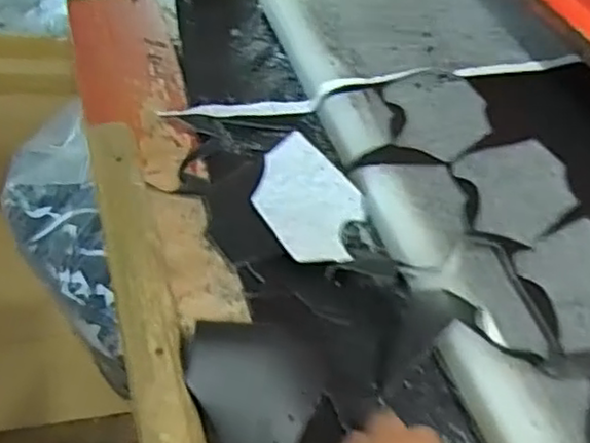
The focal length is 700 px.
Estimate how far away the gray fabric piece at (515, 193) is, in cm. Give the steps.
Edges: (493, 148), (531, 245)
Real span ≈ 9.4 cm
Span in the image = √((531 − 493)² + (245 − 148)²) = 104 px
Depth = focal length × real span ÷ span in the image = 700 × 9.4 ÷ 104 = 63.3 cm
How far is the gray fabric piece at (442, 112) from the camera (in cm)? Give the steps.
Edges: (388, 121), (488, 121)
Real span ≈ 10.1 cm
Span in the image = 488 − 388 = 100 px
Depth = focal length × real span ÷ span in the image = 700 × 10.1 ÷ 100 = 70.7 cm
